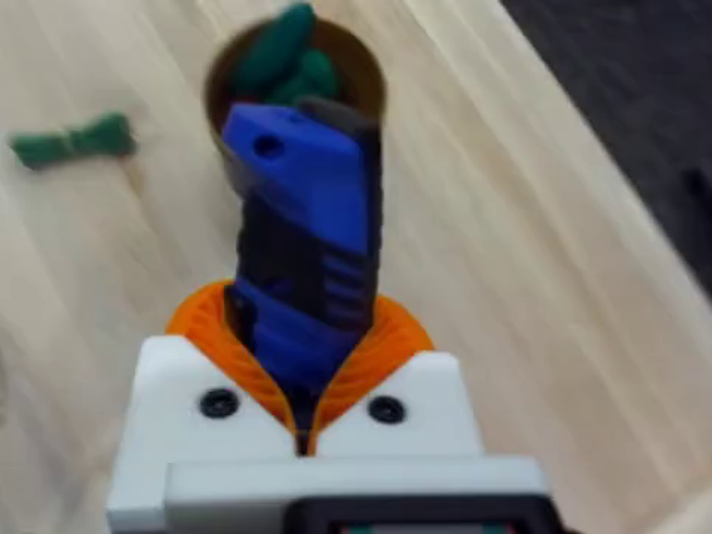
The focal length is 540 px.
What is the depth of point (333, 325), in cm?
15.5
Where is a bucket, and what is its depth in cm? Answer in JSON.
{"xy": [291, 60], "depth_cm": 41.8}
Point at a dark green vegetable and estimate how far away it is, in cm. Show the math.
Position in the image: (74, 144)
Opposite edges: (14, 151), (131, 132)
Span in the image = √((131 − 14)² + (151 − 132)²) = 119 px
Real span ≈ 9.6 cm
Distance from the camera = focal length × real span / span in the image = 540 × 9.6 / 119 = 43.6 cm
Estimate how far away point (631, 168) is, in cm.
155.9
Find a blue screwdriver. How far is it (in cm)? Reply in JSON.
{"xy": [306, 223], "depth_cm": 14.8}
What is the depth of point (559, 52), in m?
1.627
